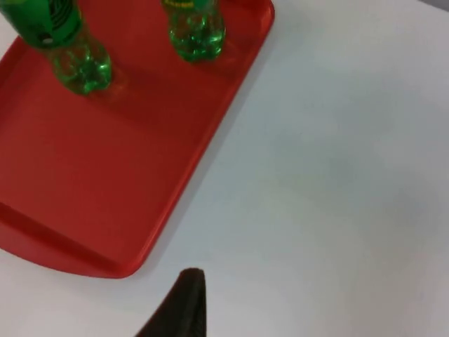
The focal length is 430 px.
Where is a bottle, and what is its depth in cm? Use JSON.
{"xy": [52, 26], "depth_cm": 36.0}
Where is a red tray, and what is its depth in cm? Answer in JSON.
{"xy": [97, 168], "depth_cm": 45.2}
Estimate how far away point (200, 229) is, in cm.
42.9
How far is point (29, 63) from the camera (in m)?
0.492
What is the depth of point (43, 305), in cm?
41.8
